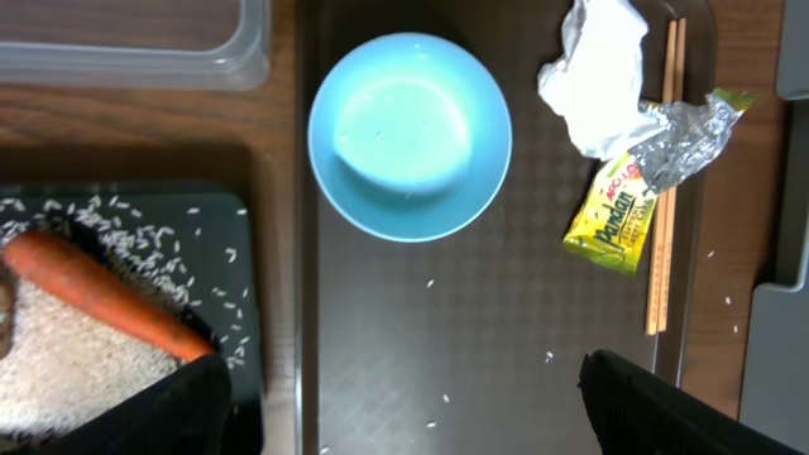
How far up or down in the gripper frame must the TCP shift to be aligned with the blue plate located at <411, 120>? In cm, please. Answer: up 1.5 cm
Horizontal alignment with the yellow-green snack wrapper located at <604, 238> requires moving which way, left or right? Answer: right
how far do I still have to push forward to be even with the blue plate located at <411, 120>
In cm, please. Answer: 21.2 cm
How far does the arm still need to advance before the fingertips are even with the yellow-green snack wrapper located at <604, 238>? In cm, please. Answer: 20.2 cm
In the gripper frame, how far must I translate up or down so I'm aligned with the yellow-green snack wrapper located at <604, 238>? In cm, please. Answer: down 7.0 cm
